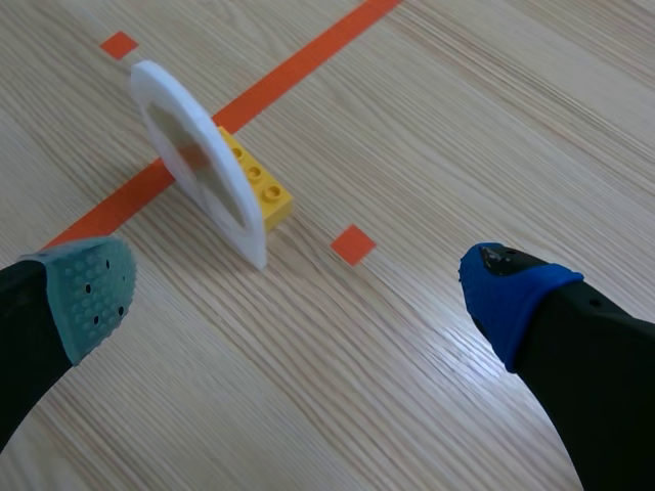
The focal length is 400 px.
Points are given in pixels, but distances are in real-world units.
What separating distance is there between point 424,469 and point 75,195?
9.61 inches

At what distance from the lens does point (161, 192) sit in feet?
0.780

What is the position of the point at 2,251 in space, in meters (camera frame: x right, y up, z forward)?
(-0.184, -0.004, 0.220)

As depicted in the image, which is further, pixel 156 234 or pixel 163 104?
pixel 156 234

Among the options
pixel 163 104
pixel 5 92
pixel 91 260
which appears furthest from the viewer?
pixel 5 92

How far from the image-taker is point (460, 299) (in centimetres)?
22.5

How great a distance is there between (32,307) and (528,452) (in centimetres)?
21.9

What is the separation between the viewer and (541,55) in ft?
0.962

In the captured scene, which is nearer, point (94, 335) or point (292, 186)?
point (94, 335)

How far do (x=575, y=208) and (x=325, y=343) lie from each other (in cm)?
17.7

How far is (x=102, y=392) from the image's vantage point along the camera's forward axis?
19.7cm

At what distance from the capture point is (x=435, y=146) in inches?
10.23

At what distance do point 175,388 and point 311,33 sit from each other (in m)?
0.250

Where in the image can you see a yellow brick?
(261, 188)

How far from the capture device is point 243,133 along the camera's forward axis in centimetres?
25.5

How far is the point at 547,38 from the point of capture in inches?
11.81

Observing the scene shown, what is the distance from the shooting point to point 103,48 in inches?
10.75

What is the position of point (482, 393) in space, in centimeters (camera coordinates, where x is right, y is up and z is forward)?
(7.8, -7.8, 20.8)
